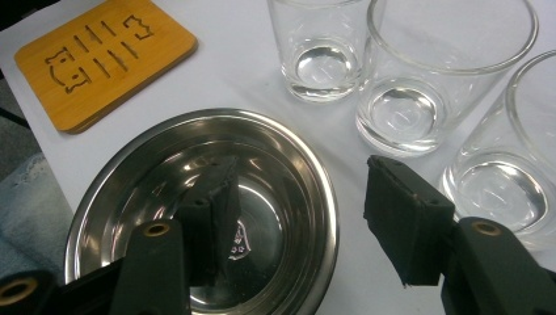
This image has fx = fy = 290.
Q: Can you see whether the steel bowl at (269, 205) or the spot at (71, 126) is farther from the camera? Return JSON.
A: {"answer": "spot at (71, 126)"}
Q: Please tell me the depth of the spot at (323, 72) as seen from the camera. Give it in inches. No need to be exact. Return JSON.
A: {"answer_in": 8}
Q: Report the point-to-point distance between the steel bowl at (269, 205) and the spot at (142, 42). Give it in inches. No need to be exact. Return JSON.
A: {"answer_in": 8}
